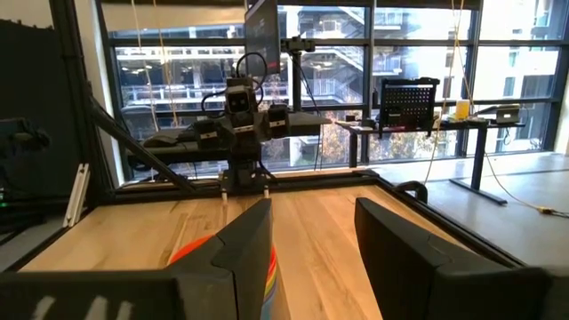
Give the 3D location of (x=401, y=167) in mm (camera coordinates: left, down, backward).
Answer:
(-1468, 95, -3797)

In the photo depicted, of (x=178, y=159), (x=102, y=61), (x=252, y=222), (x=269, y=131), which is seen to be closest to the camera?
(x=252, y=222)

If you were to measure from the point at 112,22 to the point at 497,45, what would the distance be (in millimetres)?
4994

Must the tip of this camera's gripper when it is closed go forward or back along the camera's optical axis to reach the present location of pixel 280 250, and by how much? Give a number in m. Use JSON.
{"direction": "forward", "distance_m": 0.390}

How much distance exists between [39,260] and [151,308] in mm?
624

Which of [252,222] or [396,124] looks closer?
[252,222]

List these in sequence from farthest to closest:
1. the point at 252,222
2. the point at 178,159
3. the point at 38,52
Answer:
the point at 38,52 → the point at 178,159 → the point at 252,222

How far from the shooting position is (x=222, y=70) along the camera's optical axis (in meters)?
3.501

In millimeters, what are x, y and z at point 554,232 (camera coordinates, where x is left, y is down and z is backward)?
(-2205, 602, -2389)

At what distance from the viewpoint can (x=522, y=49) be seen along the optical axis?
4.109 meters

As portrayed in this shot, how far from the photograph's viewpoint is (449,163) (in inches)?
152.95

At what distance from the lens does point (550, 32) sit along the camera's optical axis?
413.0 cm

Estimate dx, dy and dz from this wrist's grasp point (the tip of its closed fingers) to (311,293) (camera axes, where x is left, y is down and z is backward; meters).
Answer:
(-0.019, 0.161, -0.279)

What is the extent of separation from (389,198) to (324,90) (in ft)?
10.200

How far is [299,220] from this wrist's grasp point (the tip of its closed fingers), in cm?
51.6

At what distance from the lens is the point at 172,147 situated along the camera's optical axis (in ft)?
3.650

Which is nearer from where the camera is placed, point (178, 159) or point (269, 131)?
point (269, 131)

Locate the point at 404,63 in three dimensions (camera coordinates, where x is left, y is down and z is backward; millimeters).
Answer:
(-1514, -1282, -3812)

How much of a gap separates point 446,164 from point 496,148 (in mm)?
1126

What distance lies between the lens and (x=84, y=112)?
657mm

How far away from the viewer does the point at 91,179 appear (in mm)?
697

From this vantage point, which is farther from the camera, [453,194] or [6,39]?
[453,194]

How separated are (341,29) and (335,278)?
3.707 meters

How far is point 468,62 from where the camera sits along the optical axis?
4.025m

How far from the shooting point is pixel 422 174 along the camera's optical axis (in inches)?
149.17

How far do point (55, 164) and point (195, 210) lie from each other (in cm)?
291.3

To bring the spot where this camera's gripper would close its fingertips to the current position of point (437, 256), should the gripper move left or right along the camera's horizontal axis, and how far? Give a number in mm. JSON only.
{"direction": "right", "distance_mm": 22}
